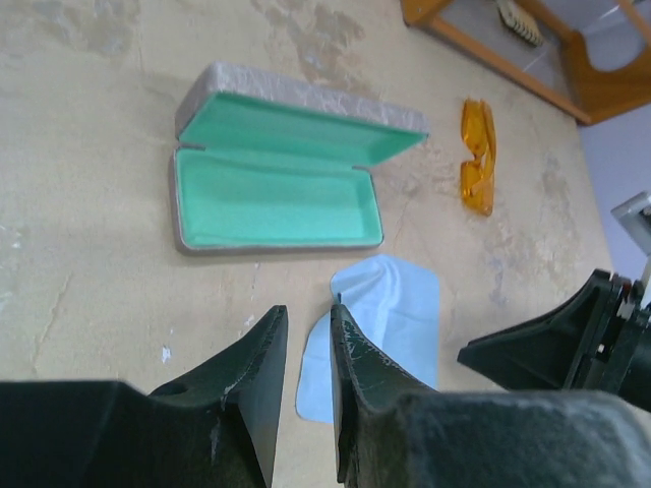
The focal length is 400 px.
- Where's the open grey case near [275, 192] relative to the claw, left or right?
= left
- How much does the wrist need to advance for the fingertips to be even with the open grey case near [275, 192] (cm)? No need to be exact.
= 14
